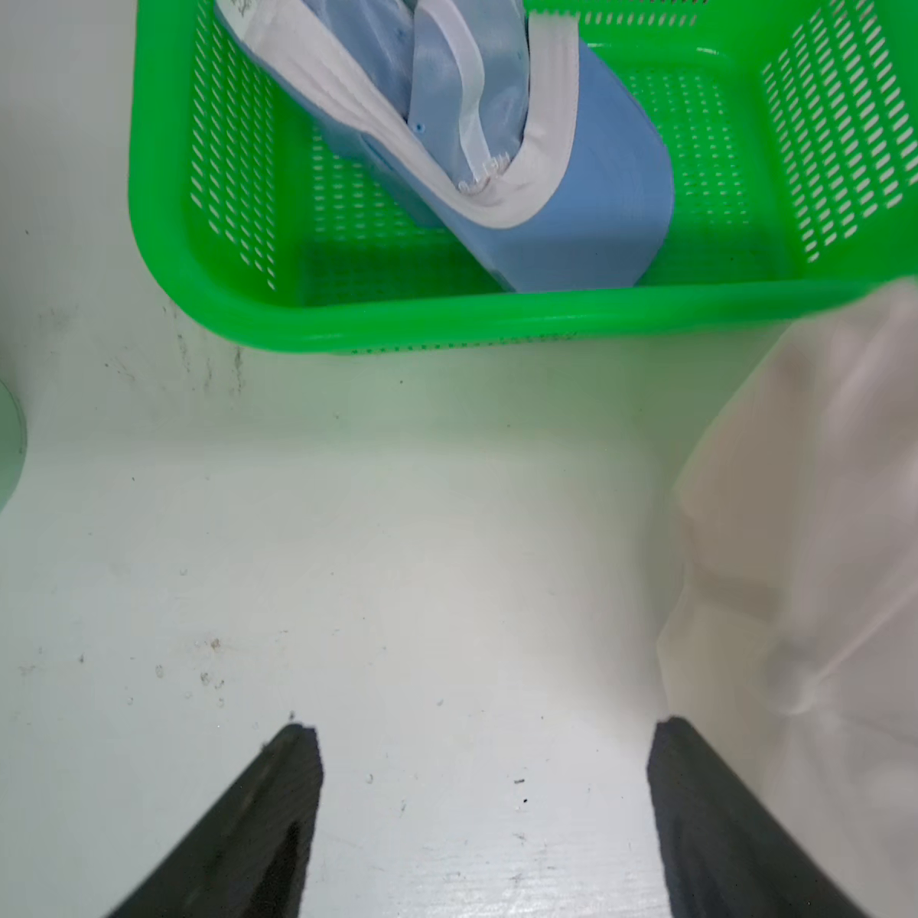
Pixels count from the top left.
Checking alignment with the green basket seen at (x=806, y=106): does the arm go left or right?
right
What is the remaining forward travel for the fingers to reach the green basket, in centimetres?
30.2 cm
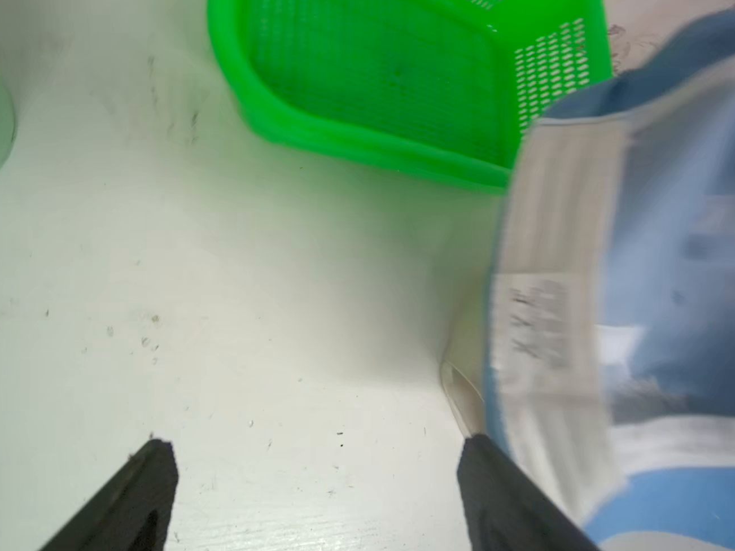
Checking alignment with the green basket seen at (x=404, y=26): does the arm go left or right?
right
What is the remaining forward travel for the fingers to reach the green basket, in centimetres?
38.1 cm
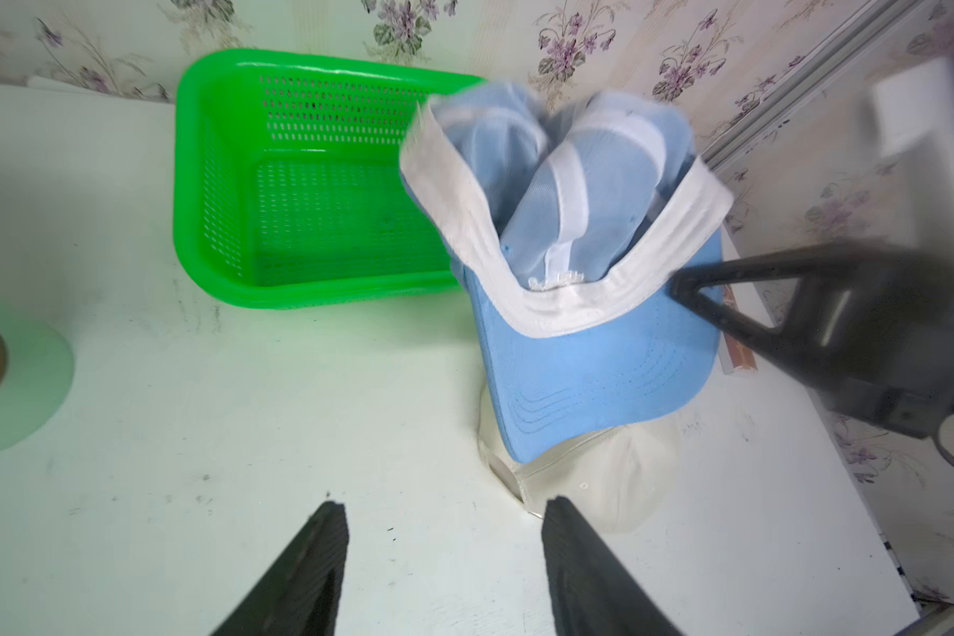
Checking alignment with the green basket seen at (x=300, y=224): does the arm go left or right?
left
What is the remaining forward travel for the fingers to reach the green basket, in centimetres?
34.7 cm
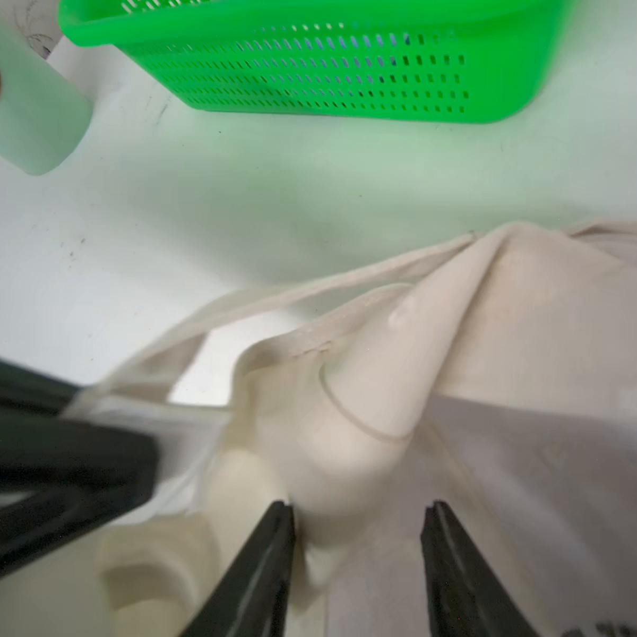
Checking alignment with the green basket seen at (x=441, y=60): does the arm go left or right?
right
What is the remaining forward travel for the fingers to reach the green basket, in centimetres?
15.2 cm
